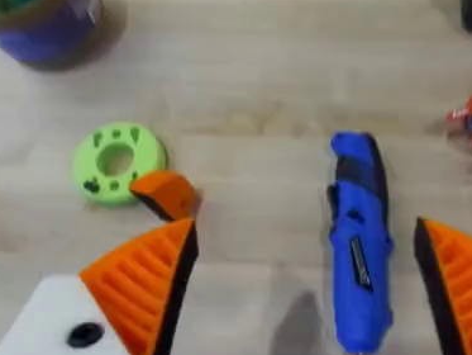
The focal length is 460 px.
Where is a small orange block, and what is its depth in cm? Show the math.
Pixel: (166, 194)
Edges: (153, 210), (183, 176)
Size in the image = sqrt((183 - 153)^2 + (210 - 176)^2) = 45 px
Actual size: about 4.1 cm
Distance = focal length * actual size / size in the image = 460 * 4.1 / 45 = 41.9 cm
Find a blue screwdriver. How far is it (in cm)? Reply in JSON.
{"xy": [360, 252], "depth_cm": 38.7}
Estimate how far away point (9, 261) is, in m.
0.447
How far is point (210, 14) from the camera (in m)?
0.539
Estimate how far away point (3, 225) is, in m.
0.460
